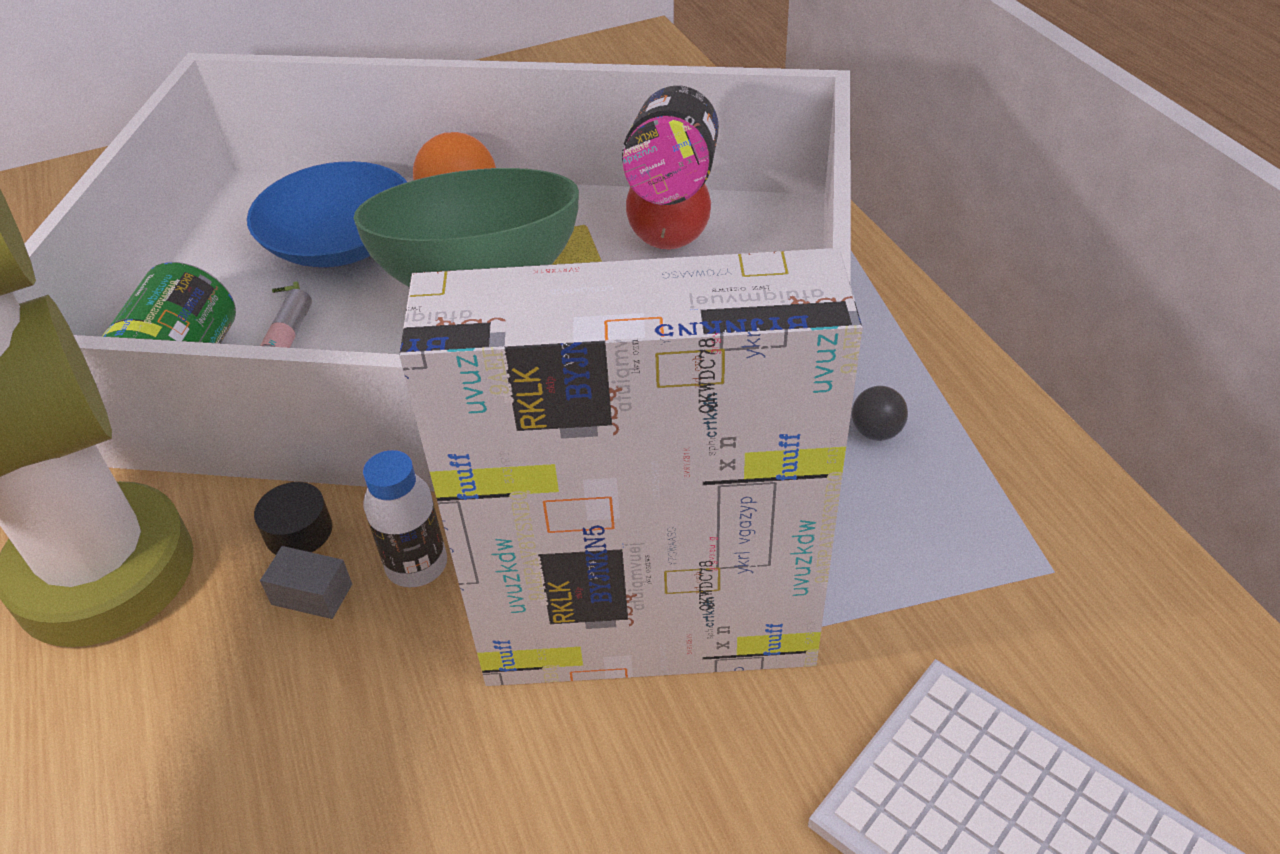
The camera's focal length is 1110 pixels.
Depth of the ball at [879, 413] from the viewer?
About 77.8 centimetres
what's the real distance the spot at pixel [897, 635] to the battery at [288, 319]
About 53.6 centimetres
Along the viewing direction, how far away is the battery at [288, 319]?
About 89.5 centimetres
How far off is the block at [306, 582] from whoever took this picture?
About 70.4 centimetres
